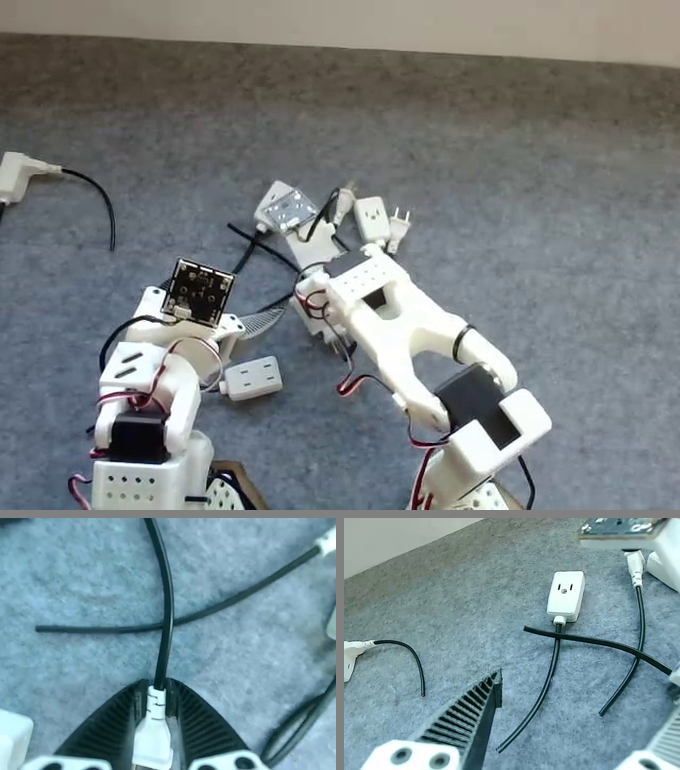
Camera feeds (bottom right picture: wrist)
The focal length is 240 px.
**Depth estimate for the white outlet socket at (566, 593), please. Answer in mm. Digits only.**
227

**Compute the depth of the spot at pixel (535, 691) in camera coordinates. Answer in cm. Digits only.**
20.5

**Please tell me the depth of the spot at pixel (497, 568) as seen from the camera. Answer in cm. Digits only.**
31.4

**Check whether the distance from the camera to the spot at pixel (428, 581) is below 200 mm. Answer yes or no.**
No.

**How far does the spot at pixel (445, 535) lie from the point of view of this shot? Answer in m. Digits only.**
0.409

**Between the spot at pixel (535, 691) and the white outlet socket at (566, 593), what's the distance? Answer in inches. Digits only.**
3.8

